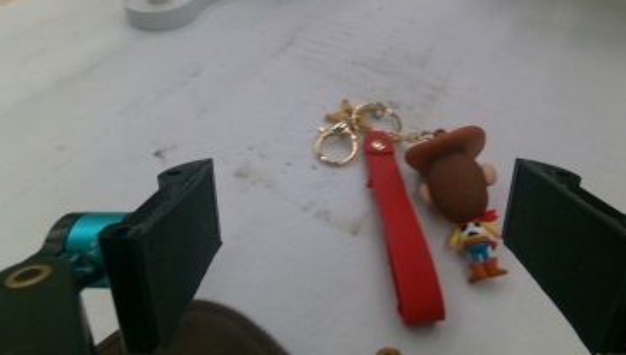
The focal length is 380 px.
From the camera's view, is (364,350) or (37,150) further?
(37,150)

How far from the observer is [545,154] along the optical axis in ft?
0.704

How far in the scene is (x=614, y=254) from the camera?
0.066 metres

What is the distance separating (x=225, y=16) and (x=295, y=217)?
0.213 meters

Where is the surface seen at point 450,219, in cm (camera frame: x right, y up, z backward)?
(6.4, -2.0, -17.2)

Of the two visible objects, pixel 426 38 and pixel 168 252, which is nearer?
pixel 168 252

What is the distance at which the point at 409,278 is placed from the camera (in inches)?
5.99

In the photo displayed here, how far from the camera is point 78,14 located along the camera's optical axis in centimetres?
32.1

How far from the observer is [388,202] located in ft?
0.598

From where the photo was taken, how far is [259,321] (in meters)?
0.156

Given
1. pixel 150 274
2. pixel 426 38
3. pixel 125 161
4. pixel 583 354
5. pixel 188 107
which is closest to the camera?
pixel 150 274

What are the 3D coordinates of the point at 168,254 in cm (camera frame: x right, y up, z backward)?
(-2.9, -1.6, -7.7)

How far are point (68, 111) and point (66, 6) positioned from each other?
5.90 inches

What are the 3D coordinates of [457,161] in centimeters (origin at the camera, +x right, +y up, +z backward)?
(6.9, 0.8, -17.5)

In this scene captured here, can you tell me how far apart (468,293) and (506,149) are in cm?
9.9

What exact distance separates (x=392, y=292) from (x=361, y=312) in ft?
0.056

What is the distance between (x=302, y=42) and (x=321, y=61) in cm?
3.0

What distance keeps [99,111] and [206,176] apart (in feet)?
0.599

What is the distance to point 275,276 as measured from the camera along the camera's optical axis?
6.65 inches

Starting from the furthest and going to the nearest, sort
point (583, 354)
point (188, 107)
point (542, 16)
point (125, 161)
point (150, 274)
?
1. point (542, 16)
2. point (188, 107)
3. point (125, 161)
4. point (583, 354)
5. point (150, 274)

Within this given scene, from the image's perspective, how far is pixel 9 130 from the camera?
0.760 ft

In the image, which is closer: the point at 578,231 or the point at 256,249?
the point at 578,231

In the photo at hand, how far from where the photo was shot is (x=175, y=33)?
0.985 feet
